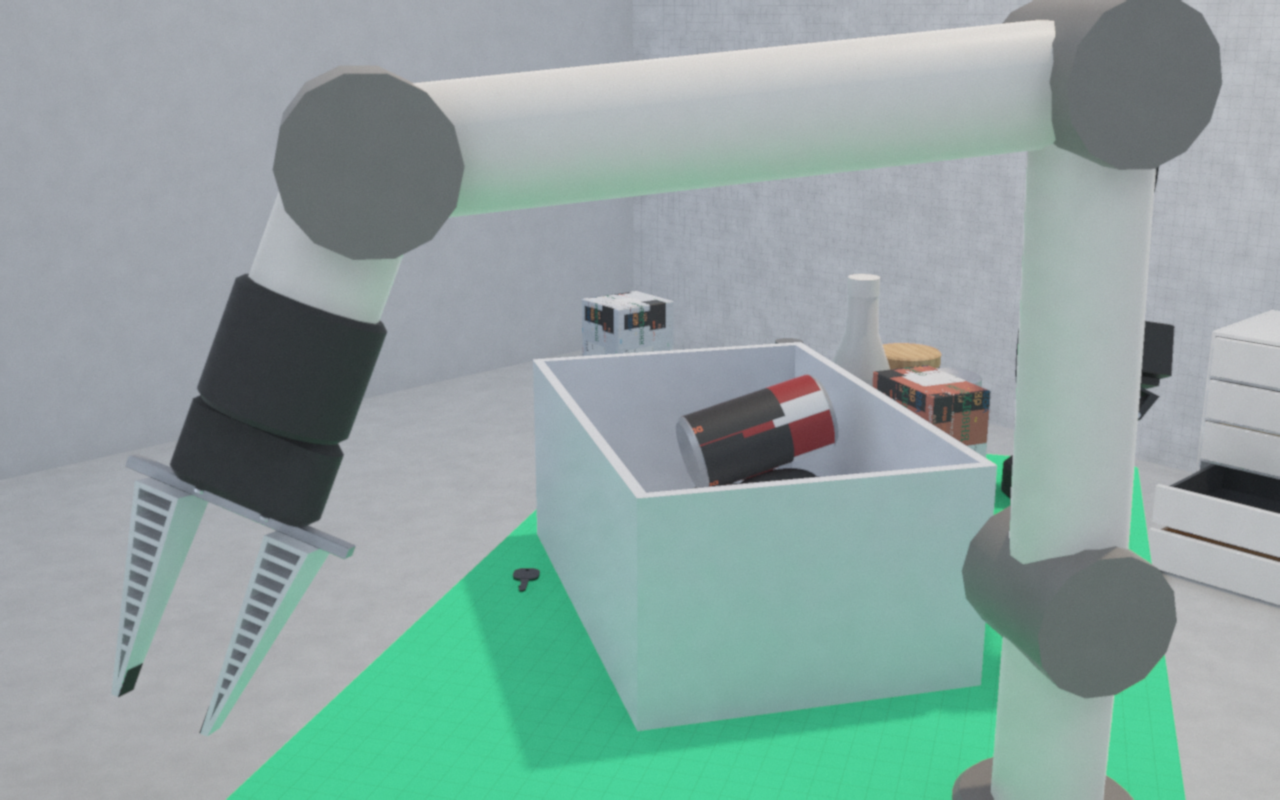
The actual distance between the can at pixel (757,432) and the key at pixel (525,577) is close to 0.25 meters.
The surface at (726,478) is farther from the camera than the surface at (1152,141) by 0.46 meters.
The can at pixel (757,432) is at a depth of 1.10 meters.
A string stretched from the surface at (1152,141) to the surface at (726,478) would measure 0.53 meters.
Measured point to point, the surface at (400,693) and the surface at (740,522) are 0.28 meters apart.
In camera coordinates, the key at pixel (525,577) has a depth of 1.19 meters.
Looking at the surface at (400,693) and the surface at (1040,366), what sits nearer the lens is the surface at (1040,366).
